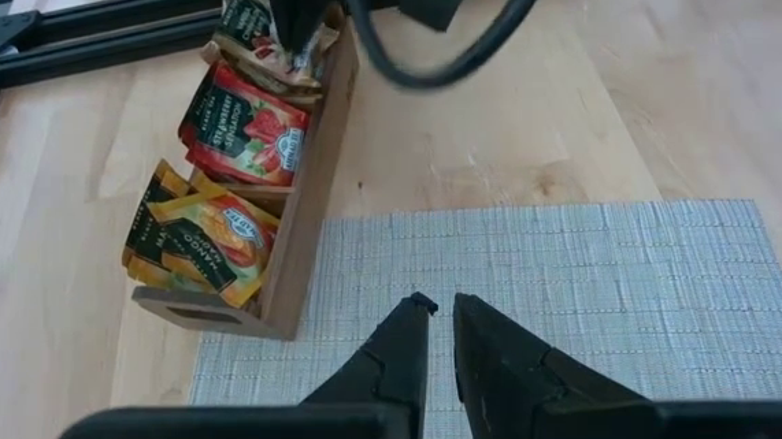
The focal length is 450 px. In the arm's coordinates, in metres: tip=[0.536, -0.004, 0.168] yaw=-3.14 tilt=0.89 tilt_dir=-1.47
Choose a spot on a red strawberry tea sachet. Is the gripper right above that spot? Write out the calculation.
Red strawberry tea sachet: at (243, 127)
Where the gripper would land: (447, 409)
Gap right in the picture ≈ -0.117 m
Gap up in the picture ≈ 0.157 m
Picture right, in the arm's axes = (cos(yaw), sin(yaw)) = (cos(-3.14), sin(-3.14)) = (-1.000, -0.002)
Picture up, in the arm's axes = (-sin(yaw), cos(yaw)) = (0.002, -1.000)
Move = gap right · picture right + gap up · picture up = -0.117 · (-1.000, -0.002) + 0.157 · (0.002, -1.000) = (0.117, -0.157) m
New position = tip + move = (0.536, -0.004) + (0.117, -0.157) = (0.653, -0.161) m
Length of the move = √(0.117² + (-0.157)²) = 0.196 m
Lined up (within 0.02 m)? 0.196 ≥ 0.02, so no
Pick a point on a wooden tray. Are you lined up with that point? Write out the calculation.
Wooden tray: at (196, 311)
Where the gripper would land: (447, 409)
Gap right in the picture ≈ -0.131 m
Gap up in the picture ≈ 0.044 m
Picture right, in the arm's axes = (cos(yaw), sin(yaw)) = (cos(-3.14), sin(-3.14)) = (-1.000, -0.002)
Picture up, in the arm's axes = (-sin(yaw), cos(yaw)) = (0.002, -1.000)
Move = gap right · picture right + gap up · picture up = -0.131 · (-1.000, -0.002) + 0.044 · (0.002, -1.000) = (0.131, -0.044) m
New position = tip + move = (0.536, -0.004) + (0.131, -0.044) = (0.667, -0.048) m
Length of the move = √(0.131² + (-0.044)²) = 0.138 m
Lined up (within 0.02 m)? 0.138 ≥ 0.02, so no
